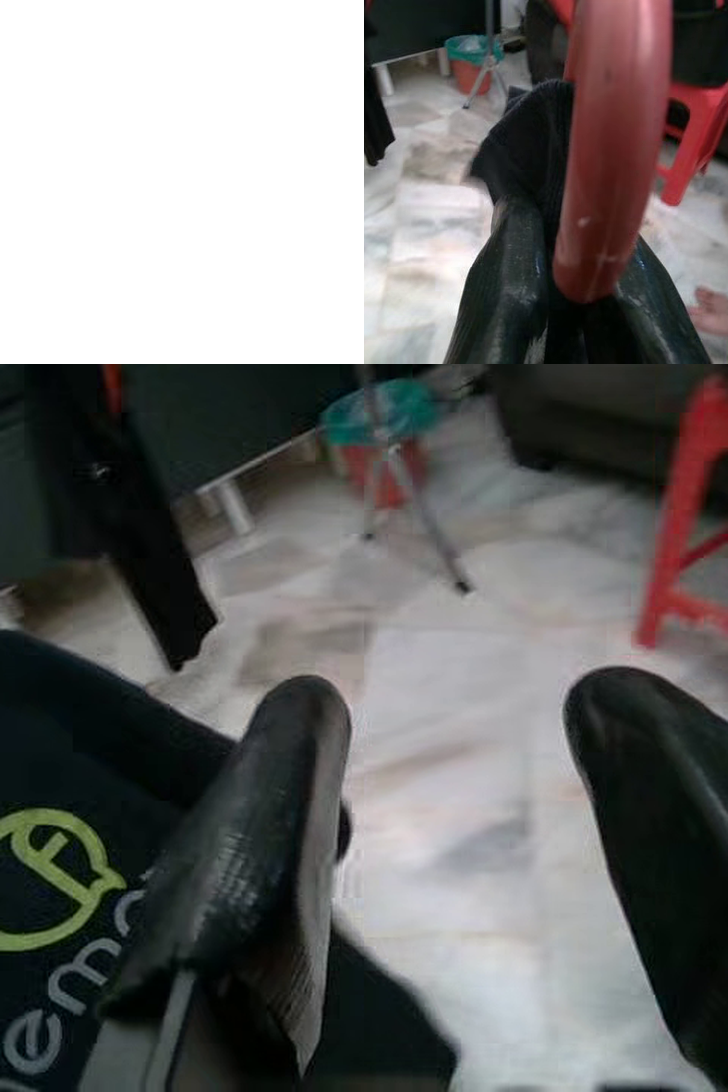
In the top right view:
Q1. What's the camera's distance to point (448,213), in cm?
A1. 101.0 centimeters

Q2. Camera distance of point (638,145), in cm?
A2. 5.3 centimeters

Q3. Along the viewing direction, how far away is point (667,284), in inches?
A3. 2.5 inches

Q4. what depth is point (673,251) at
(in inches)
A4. 38.4 inches

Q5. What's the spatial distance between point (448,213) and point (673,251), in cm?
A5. 73.5 centimeters

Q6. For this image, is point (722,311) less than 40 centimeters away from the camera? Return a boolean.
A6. False

